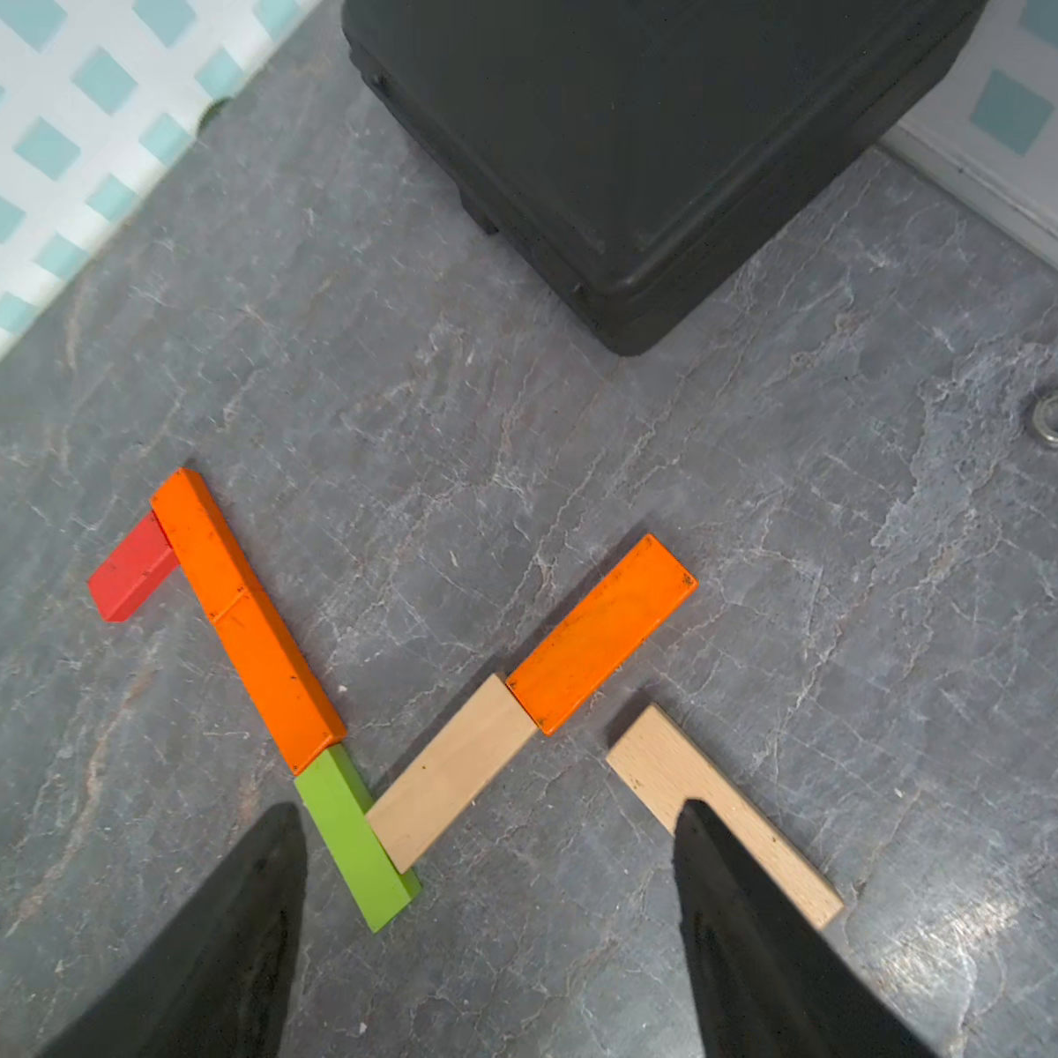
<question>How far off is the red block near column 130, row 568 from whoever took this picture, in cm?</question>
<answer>35.4 centimetres</answer>
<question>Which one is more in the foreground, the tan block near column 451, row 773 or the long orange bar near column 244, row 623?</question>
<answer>The tan block</answer>
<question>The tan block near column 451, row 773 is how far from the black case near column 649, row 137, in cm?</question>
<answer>26.4 centimetres</answer>
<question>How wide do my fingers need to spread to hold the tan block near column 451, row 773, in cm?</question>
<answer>3.0 centimetres</answer>
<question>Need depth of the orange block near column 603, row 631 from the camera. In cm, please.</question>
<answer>25.6 centimetres</answer>
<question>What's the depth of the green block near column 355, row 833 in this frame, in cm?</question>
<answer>28.0 centimetres</answer>
